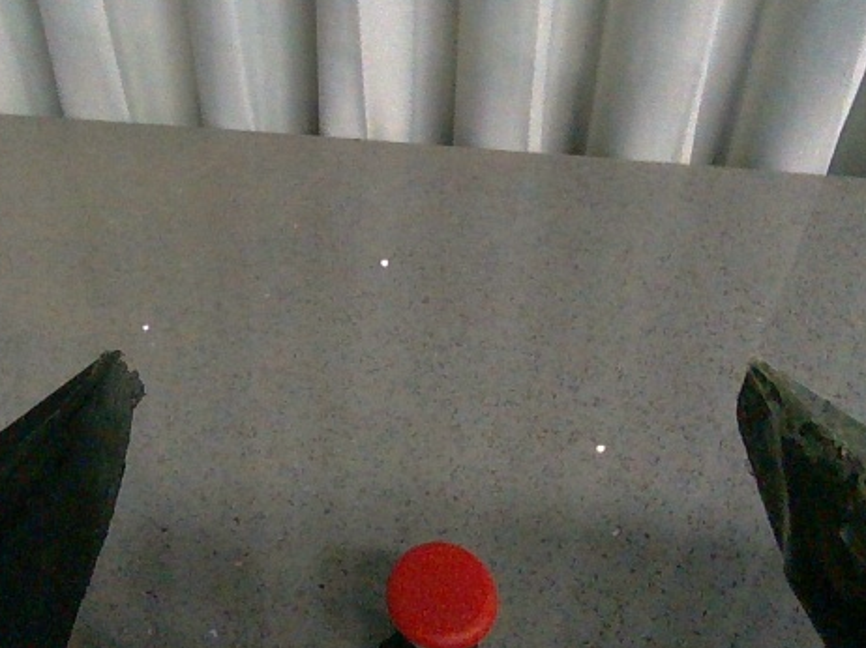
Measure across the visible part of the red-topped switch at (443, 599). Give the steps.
Physical size ~ 3.4 cm
Edge pixels: (387, 599), (497, 599)
Apparent size = 497 - 387 = 110 px
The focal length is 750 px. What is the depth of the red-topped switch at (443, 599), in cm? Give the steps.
Depth = focal length * physical size / apparent size = 750 * 3.4 / 110 = 23.2 cm
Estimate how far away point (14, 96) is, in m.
0.788
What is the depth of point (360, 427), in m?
0.410
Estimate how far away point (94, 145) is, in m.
0.743
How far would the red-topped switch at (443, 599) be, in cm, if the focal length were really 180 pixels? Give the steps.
Depth = focal length * physical size / apparent size = 180 * 3.4 / 110 = 5.6 cm
